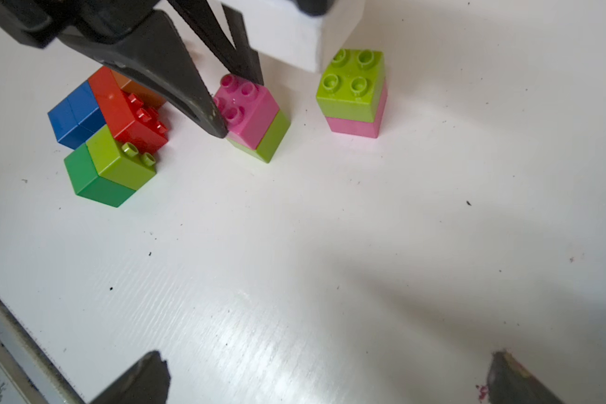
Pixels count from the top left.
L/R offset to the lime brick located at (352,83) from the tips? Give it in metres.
0.014 metres to the right
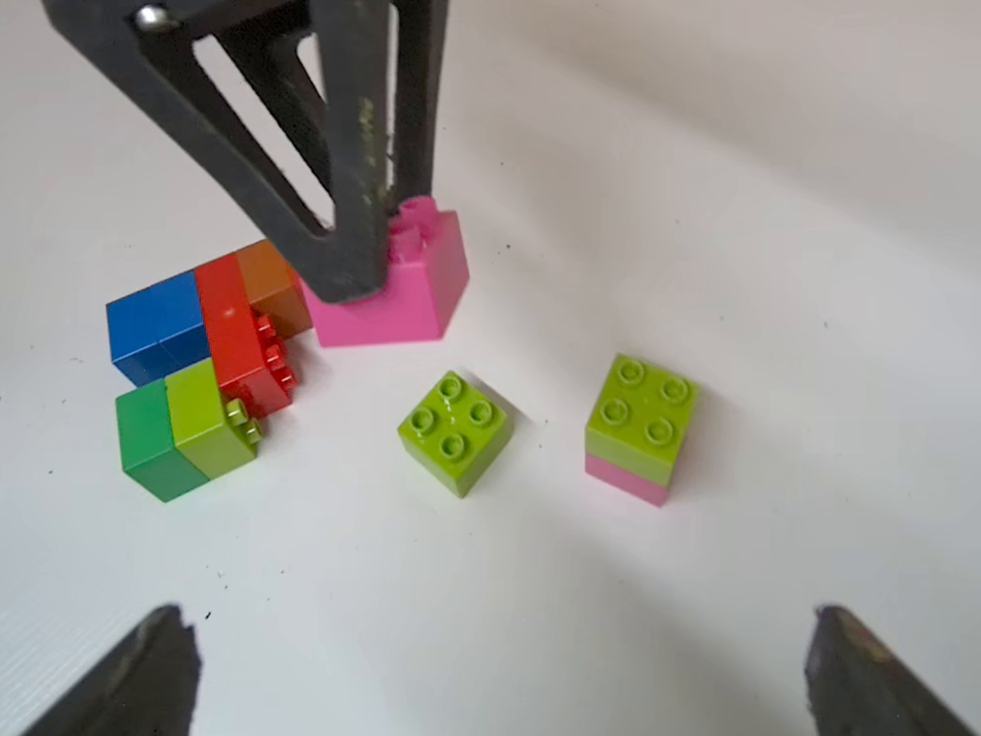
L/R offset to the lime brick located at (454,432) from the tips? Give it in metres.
0.017 metres to the left
